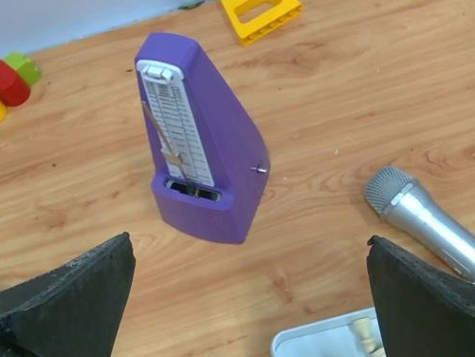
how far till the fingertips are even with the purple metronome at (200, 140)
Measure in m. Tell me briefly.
Roughly 0.149 metres ahead of the tips.
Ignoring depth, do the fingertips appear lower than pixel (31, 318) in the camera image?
No.
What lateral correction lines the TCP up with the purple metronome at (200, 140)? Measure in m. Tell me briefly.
From here, 0.040 metres to the left.
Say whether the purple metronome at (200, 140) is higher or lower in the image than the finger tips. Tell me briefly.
In the image, the purple metronome at (200, 140) appears higher than the finger tips.
